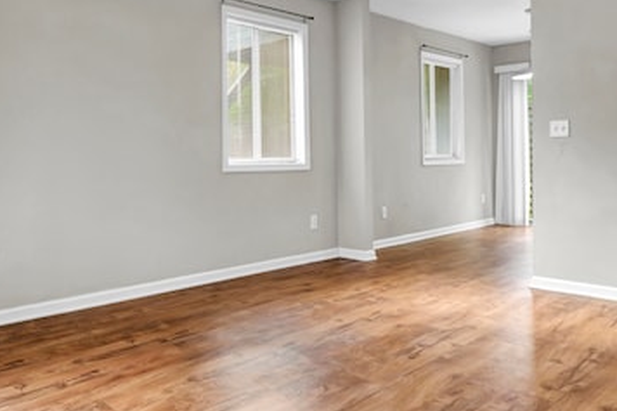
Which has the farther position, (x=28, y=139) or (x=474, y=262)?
(x=474, y=262)

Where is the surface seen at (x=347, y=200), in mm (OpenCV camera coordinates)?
(358, -63, 5554)

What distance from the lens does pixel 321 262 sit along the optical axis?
538cm

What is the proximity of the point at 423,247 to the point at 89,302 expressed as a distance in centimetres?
383

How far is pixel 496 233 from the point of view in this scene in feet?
24.2

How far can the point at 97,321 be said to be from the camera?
10.9 feet

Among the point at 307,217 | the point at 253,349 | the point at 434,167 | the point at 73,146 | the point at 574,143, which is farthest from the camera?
the point at 434,167

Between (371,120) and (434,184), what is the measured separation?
194 centimetres

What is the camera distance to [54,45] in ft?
10.8

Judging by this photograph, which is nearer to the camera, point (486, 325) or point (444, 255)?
point (486, 325)

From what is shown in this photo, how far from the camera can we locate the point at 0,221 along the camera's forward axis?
3131 millimetres

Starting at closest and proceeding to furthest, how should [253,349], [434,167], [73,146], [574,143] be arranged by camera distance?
[253,349]
[73,146]
[574,143]
[434,167]

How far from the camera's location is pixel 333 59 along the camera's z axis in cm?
550

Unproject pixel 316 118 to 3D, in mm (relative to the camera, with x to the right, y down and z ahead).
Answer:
(61, -833, 5324)

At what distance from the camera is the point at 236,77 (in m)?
4.67

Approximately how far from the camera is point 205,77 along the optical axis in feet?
14.0

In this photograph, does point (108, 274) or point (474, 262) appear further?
point (474, 262)

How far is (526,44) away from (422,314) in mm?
5432

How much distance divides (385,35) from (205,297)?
150 inches

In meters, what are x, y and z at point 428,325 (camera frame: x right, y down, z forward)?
(0.68, 0.68, 3.44)

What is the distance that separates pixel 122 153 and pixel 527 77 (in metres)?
6.12

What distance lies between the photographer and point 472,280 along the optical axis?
4716 millimetres

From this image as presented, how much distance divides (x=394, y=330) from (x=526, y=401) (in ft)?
3.21
